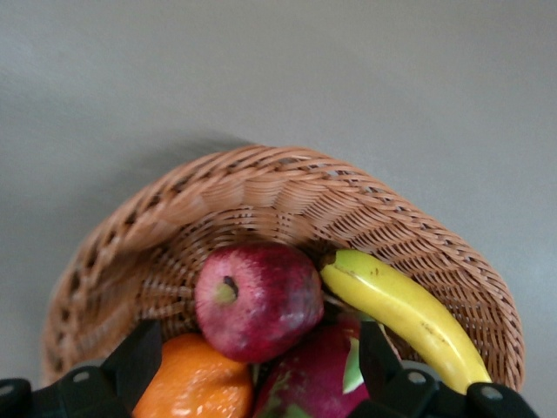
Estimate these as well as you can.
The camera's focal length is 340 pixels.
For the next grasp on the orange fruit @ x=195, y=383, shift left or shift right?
Left!
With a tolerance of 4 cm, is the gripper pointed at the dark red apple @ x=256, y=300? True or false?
true
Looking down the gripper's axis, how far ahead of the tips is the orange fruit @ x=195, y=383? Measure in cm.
Roughly 2.0 cm ahead of the tips.
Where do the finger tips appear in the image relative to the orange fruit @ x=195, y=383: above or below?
The finger tips appear above the orange fruit @ x=195, y=383 in the image.
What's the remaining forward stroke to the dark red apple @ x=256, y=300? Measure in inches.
Close to 0.6 in.
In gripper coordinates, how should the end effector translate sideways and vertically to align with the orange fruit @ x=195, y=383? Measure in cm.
You'd move 3.8 cm left and 3.5 cm down.
